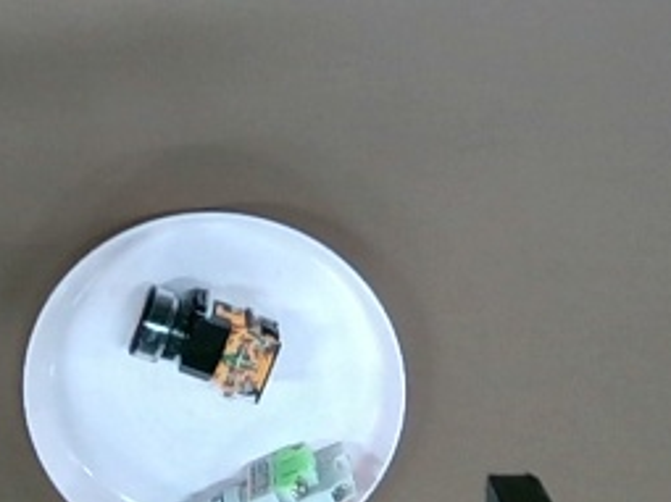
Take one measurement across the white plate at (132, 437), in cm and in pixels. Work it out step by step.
Actual size ~ 18.4 cm
Edges: (24, 390), (403, 390)
Size in pixels = 403 - 24 = 379 px
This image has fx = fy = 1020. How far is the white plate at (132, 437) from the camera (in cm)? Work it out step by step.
Distance = focal length * actual size / size in pixels = 1020 * 18.4 / 379 = 49.5 cm
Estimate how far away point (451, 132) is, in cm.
48.2
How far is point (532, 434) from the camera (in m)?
0.512
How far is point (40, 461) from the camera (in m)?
0.494
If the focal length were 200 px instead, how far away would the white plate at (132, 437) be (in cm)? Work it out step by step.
Distance = focal length * actual size / size in pixels = 200 * 18.4 / 379 = 9.7 cm
